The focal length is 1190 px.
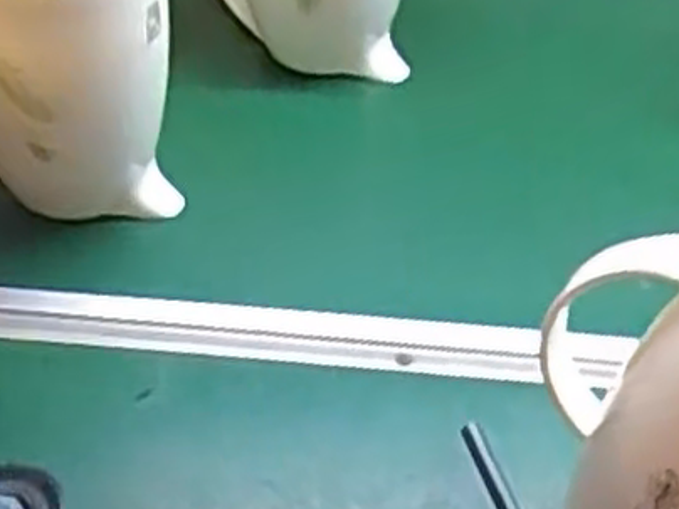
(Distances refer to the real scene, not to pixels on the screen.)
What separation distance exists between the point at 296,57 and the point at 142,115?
0.214 metres

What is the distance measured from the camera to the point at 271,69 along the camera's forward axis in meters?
0.923

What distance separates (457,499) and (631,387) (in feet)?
0.471

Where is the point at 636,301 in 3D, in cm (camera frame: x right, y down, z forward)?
(16.8, 2.7, 67.5)

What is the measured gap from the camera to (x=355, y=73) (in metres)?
0.938

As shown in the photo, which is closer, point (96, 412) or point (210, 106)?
point (96, 412)

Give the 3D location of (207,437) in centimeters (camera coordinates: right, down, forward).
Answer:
(-7.6, 10.6, 68.4)

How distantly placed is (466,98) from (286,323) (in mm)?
277

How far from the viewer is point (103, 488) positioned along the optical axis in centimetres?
65.3

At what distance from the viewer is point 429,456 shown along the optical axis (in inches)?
26.70

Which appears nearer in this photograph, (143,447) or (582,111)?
(143,447)

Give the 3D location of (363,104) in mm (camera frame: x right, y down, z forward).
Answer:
(19, -111, 912)

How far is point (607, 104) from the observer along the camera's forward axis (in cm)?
94.0

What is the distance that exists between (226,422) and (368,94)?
327mm

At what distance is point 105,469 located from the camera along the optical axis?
0.662 m

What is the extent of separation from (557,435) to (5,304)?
34.1 centimetres

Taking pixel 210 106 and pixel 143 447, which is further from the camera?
pixel 210 106

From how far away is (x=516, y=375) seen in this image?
0.727m

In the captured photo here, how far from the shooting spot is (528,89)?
93.6 cm

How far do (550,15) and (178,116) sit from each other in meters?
0.334

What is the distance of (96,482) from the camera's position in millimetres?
655
